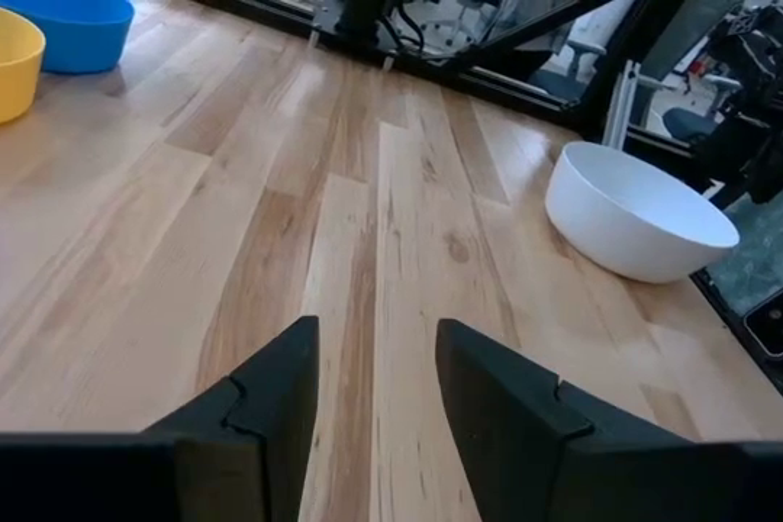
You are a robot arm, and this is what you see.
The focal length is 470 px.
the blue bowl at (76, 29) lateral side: left
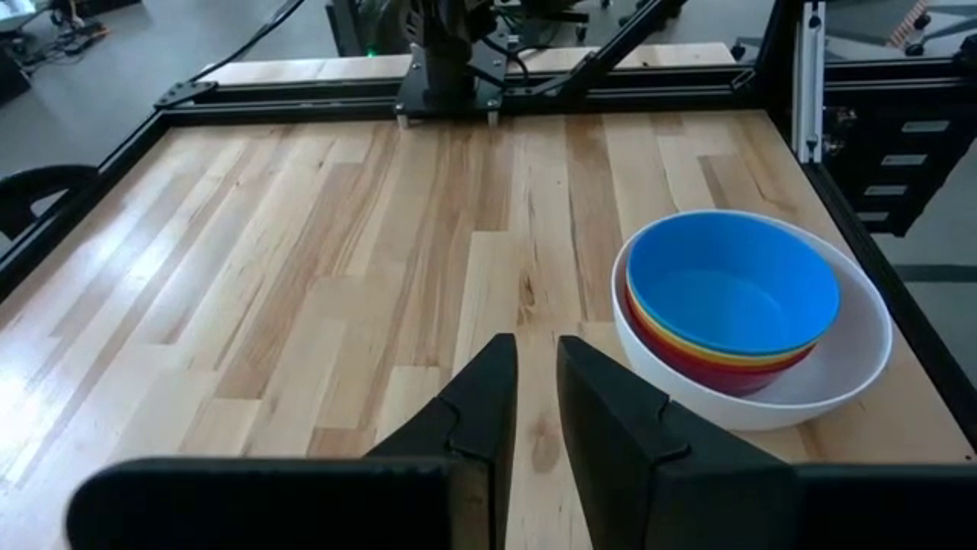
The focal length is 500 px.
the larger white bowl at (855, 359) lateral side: right
